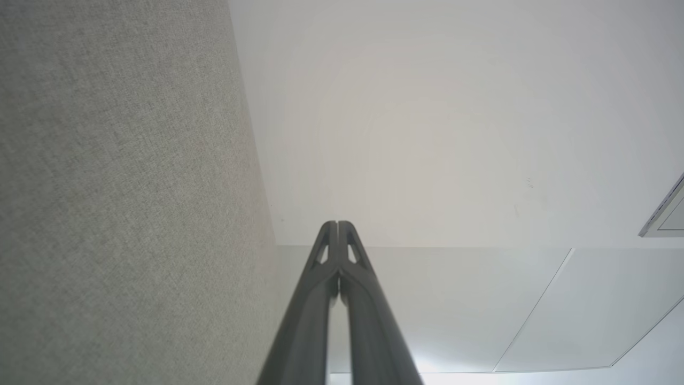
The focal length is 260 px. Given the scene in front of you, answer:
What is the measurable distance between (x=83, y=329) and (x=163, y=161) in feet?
0.35

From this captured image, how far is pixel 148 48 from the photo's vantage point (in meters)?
0.17

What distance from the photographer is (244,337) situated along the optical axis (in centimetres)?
30.3

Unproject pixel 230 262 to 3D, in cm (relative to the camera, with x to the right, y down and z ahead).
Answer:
(-11.7, 8.1, 27.7)

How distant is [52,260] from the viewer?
114 millimetres

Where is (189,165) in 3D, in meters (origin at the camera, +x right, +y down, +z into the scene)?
(-0.123, -0.016, 0.213)

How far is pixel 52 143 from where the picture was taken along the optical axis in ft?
0.37

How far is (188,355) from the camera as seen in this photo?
20.5 cm

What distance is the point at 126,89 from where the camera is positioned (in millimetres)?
153

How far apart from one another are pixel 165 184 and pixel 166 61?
0.09 m

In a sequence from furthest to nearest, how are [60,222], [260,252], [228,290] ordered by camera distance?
[260,252] → [228,290] → [60,222]

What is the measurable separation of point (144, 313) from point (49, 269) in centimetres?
6.7

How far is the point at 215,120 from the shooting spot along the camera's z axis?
0.847ft

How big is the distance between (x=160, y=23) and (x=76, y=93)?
9.1cm

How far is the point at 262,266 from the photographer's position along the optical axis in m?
0.38

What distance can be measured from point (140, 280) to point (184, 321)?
6.0 cm

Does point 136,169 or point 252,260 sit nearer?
point 136,169

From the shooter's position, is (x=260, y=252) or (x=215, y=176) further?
(x=260, y=252)

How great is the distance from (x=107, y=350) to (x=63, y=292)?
46 mm

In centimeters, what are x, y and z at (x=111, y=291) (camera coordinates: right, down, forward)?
(-12.9, 6.0, 14.3)

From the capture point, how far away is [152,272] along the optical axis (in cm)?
17.1

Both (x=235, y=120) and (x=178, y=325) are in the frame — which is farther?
(x=235, y=120)

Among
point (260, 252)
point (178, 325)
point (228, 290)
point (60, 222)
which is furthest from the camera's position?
point (260, 252)
